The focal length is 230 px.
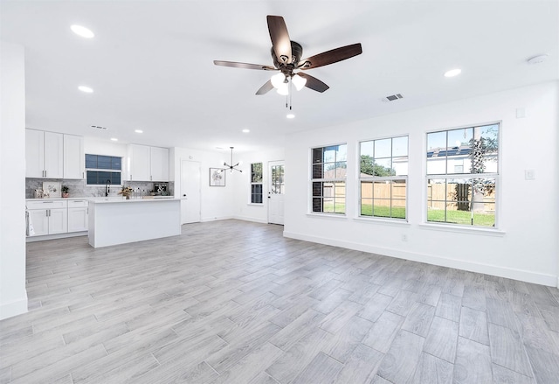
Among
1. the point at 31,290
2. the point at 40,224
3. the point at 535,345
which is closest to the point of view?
the point at 535,345

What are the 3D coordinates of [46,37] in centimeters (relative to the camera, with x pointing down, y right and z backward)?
(-144, -217, -217)

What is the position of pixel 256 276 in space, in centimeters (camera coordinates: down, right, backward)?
(119, -33, -328)

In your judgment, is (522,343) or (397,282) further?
(397,282)

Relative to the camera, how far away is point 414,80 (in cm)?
298

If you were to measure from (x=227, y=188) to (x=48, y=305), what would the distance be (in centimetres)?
700

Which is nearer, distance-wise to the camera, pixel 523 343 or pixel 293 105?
pixel 523 343

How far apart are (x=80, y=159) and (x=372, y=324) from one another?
760 centimetres

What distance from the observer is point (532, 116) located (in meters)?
3.14

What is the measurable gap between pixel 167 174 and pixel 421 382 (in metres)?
8.23

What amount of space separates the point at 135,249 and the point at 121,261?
800 mm

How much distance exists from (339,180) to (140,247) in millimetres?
4423

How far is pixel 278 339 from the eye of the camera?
6.37 feet

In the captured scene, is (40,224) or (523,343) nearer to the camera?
(523,343)

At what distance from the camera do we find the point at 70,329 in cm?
205

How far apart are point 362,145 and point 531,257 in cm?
300

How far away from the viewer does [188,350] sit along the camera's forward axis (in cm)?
180

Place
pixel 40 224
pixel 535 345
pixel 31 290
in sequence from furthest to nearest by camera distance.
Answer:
1. pixel 40 224
2. pixel 31 290
3. pixel 535 345

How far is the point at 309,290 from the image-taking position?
2.85 meters

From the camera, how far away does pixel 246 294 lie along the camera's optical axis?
274 centimetres

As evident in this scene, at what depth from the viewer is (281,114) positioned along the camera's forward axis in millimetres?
4297

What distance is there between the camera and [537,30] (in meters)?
2.02

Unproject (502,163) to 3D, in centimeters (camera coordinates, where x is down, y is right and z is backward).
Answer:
(-41, 320, -334)
